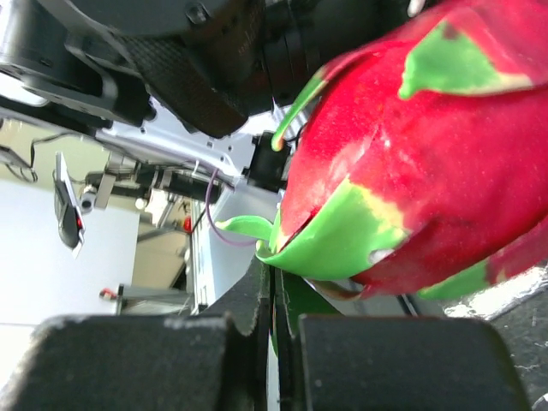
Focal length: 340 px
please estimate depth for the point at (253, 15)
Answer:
4.0 inches
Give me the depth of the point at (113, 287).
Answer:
98.4 inches
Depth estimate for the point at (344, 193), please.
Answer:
3.2 inches
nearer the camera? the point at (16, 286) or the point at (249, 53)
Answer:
the point at (249, 53)
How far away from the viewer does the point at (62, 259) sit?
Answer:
95.4 inches
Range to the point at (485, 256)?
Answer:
3.3 inches
